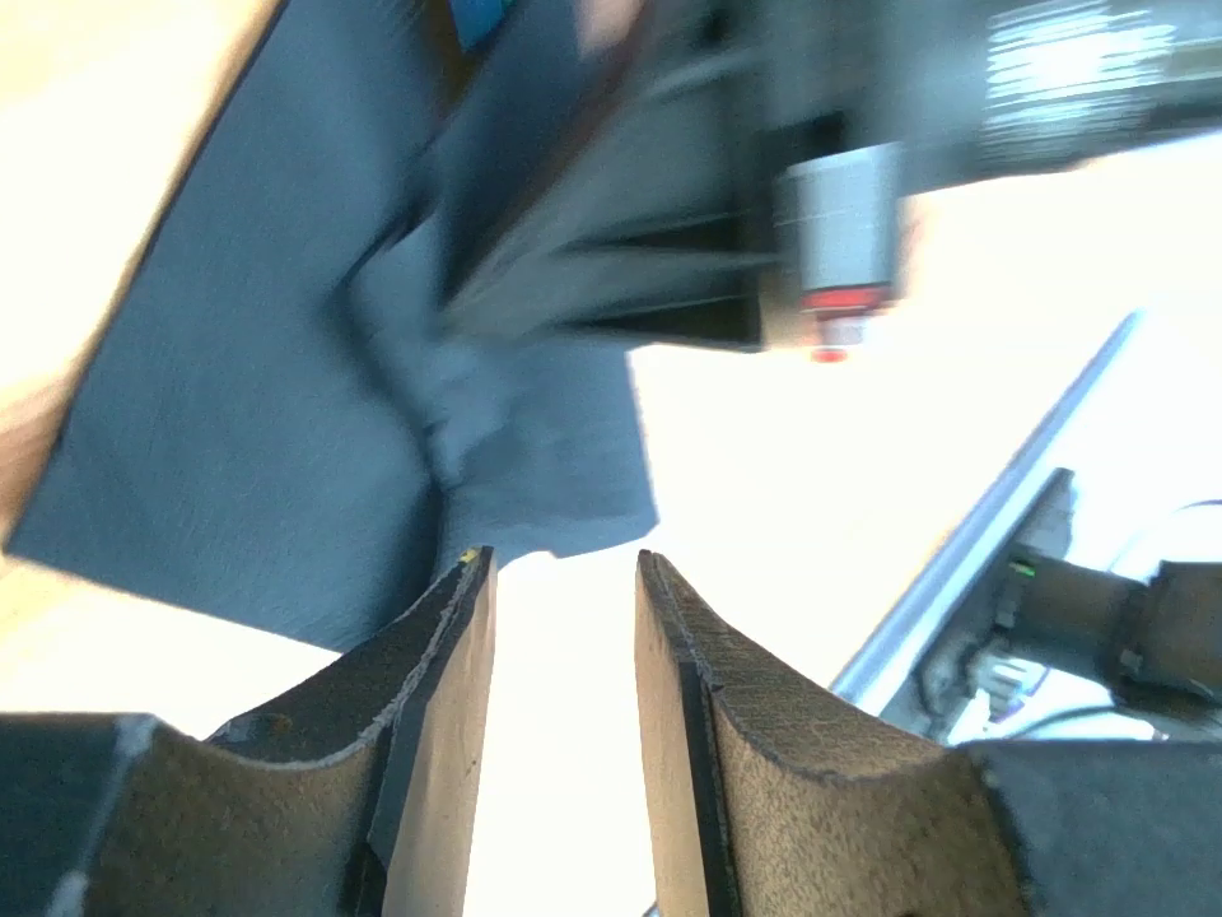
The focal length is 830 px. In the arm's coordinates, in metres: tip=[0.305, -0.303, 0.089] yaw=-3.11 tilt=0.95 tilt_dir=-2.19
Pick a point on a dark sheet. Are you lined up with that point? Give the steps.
Dark sheet: at (299, 447)
Going straight down, the gripper lands at: (376, 502)
Error right in the image ≈ -0.019 m
Error up in the image ≈ 0.016 m
Image right, in the arm's axes = (cos(yaw), sin(yaw)) = (cos(-3.11), sin(-3.11)) = (-1.000, -0.032)
Image up, in the arm's axes = (-sin(yaw), cos(yaw)) = (0.032, -1.000)
Move = error right * image right + error up * image up = -0.019 * (-1.000, -0.032) + 0.016 * (0.032, -1.000) = (0.020, -0.015) m
Goal = tip + move = (0.305, -0.303) + (0.020, -0.015) = (0.325, -0.318) m
Distance to move = sqrt(0.020^2 + (-0.015)^2) = 0.025 m
Lined up (within 0.02 m)? 0.025 >= 0.02, so no
